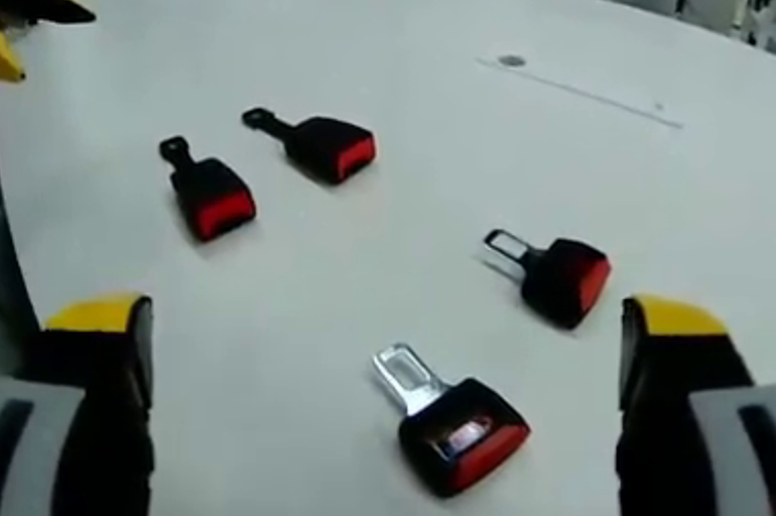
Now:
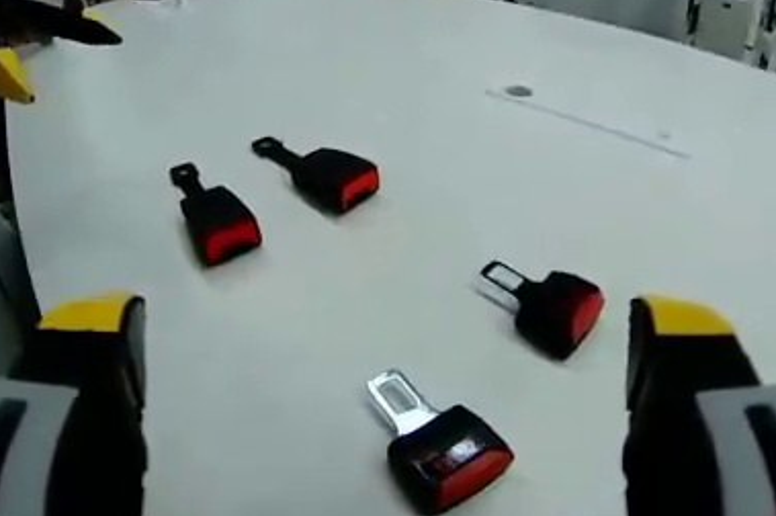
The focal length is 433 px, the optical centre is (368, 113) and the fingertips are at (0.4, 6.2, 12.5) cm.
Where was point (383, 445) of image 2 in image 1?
[393, 423]
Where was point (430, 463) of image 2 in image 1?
[446, 442]
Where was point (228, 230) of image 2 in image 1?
[221, 203]
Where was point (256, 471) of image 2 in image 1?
[261, 456]
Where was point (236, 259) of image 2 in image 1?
[230, 232]
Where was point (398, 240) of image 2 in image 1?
[394, 208]
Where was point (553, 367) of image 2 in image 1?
[562, 336]
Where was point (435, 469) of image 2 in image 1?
[451, 448]
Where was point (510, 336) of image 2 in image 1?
[517, 305]
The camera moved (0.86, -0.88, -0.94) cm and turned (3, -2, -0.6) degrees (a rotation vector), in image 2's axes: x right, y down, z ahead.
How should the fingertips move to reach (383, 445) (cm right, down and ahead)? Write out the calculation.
Same point in image 1: (393, 423)
Lens distortion: large, but it mostly cancels out here
Corrected for the turn = (393, 423) rotated by (-3, 2, 0.6) degrees = (406, 460)
Shift in x = 406 − 383 = 23 px
Pixels from centre = 406 − 368 = 38 px
Depth = (focal length × move right − pixels from centre × move ahead) / shift = (433 × 0.86 − 38 × (-0.94)) / 23 = (372.38 − (-35.72)) / 23 = 408.1 / 23 = 17.7 cm
Right of the camera ≈ 0.8 cm
Down from the camera ≈ 17.4 cm
From the fingertips = (right, down, depth) − fingertips = (0.8, 17.4, 17.7) − (0.4, 6.2, 12.5) = (0.4, 11.2, 5.2) cm
Would closing now pinch that exact spot? no
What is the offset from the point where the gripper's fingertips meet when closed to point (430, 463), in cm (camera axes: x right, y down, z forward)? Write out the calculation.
Same point in image 1: (446, 442)
Lens distortion: large, but it mostly cancels out here
Corrected for the turn = (446, 442) rotated by (-3, 2, 0.6) degrees = (462, 483)
Shift in x = 462 − 430 = 32 px
Pixels from centre = 462 − 368 = 94 px
Depth = (focal length × move right − pixels from centre × move ahead) / shift = (433 × 0.86 − 94 × (-0.94)) / 32 = (372.38 − (-88.36)) / 32 = 460.74 / 32 = 14.4 cm
Right of the camera ≈ 2.7 cm
Down from the camera ≈ 15.6 cm
From the fingertips = (right, down, depth) − fingertips = (2.7, 15.6, 14.4) − (0.4, 6.2, 12.5) = (2.3, 9.4, 1.9) cm
Would closing now pinch that exact spot? no
